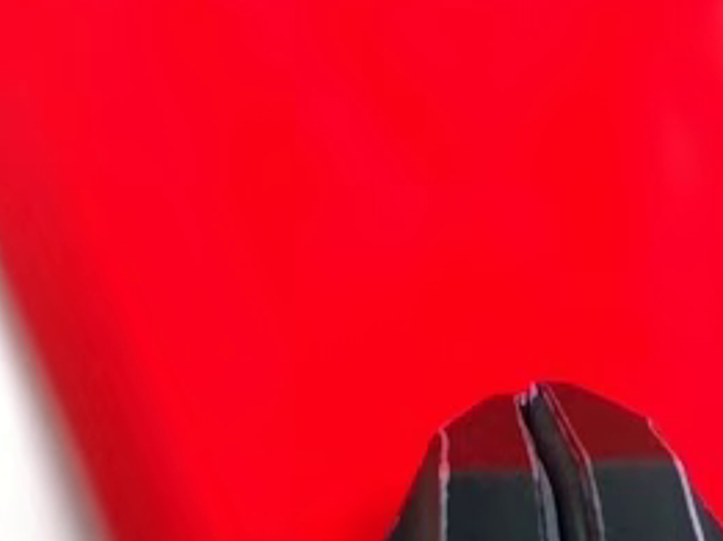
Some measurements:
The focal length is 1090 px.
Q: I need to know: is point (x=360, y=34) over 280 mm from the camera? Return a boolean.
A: False
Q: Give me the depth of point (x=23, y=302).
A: 135 mm
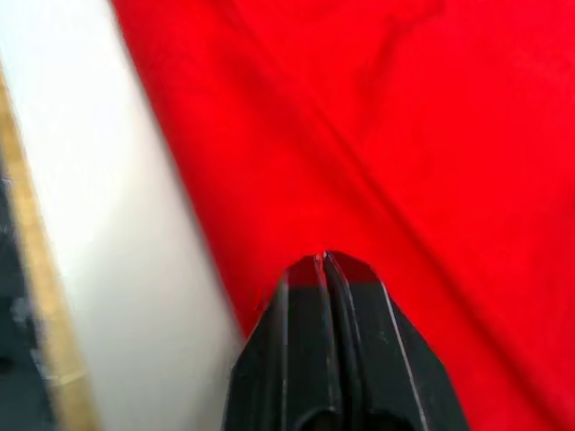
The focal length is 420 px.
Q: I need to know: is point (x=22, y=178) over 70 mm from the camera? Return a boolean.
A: True
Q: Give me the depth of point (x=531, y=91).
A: 169 mm
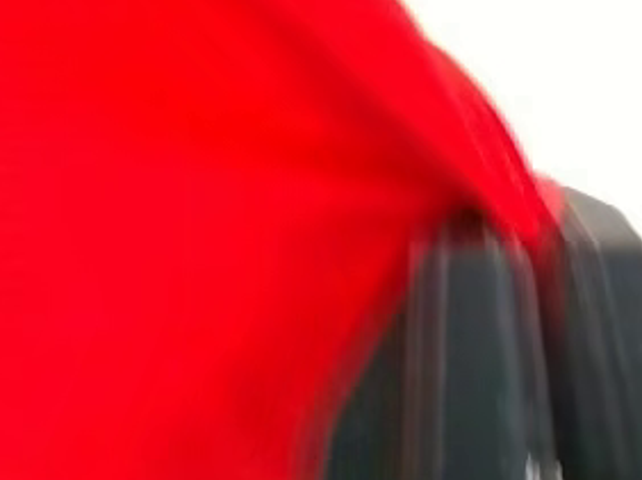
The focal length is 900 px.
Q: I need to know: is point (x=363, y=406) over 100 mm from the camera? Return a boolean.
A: False
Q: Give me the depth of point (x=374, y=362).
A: 68 mm
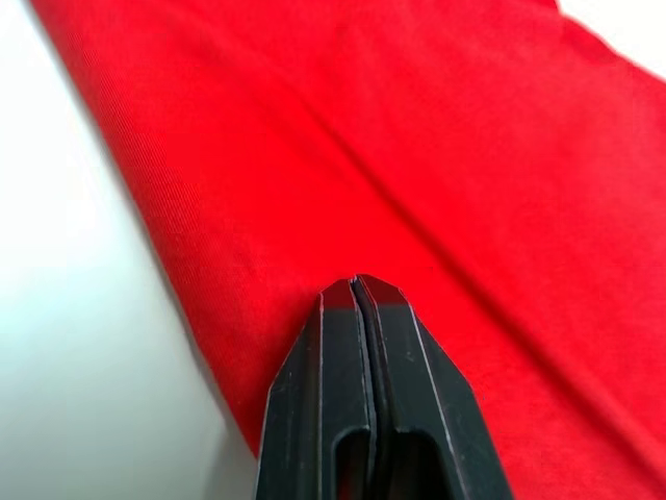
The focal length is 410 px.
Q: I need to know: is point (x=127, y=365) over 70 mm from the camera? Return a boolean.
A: True
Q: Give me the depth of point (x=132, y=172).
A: 102 mm
